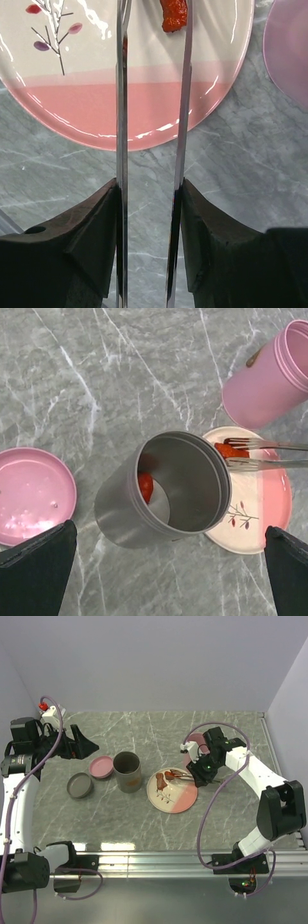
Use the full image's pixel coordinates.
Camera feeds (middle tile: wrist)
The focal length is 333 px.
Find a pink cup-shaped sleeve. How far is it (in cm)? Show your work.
Position in the image: (280, 362)
Edges: (261, 348), (296, 405)
Size in the image = sqrt((296 - 261)**2 + (405 - 348)**2) = 67 px
Actual size ~ 10.0 cm
Distance from the camera = focal length * actual size / size in the image = 333 * 10.0 / 67 = 49.7 cm
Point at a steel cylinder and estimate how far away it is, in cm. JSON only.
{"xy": [167, 500], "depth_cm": 46.5}
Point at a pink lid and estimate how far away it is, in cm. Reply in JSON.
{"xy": [21, 495], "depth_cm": 38.4}
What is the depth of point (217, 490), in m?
0.35
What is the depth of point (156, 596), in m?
0.44
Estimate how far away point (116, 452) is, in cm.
46.0
